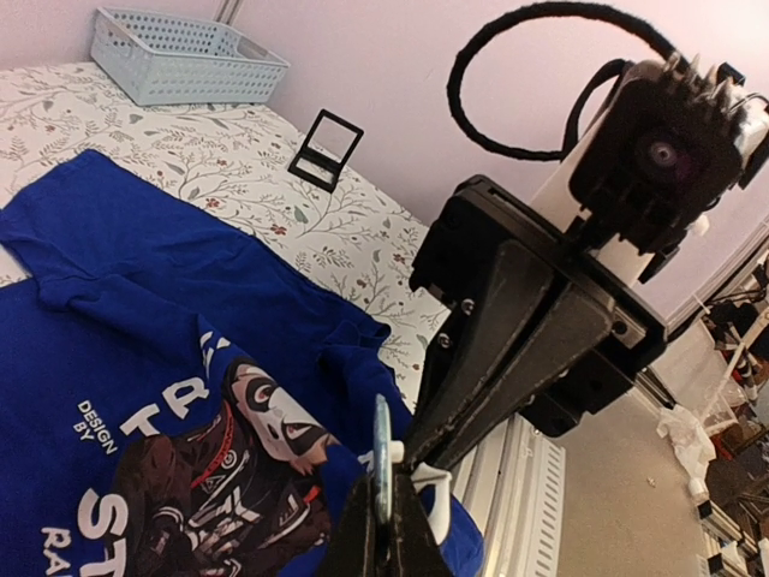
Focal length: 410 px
How much reach is still needed along the approach axis to get level with the T-shirt at x=172, y=357?
[A] 221 mm
[B] 134 mm
[C] 81 mm
Answer: [B] 134 mm
Before grasping the T-shirt at x=172, y=357, does the gripper need to go left?
[A] No
[B] Yes
Answer: [B] Yes
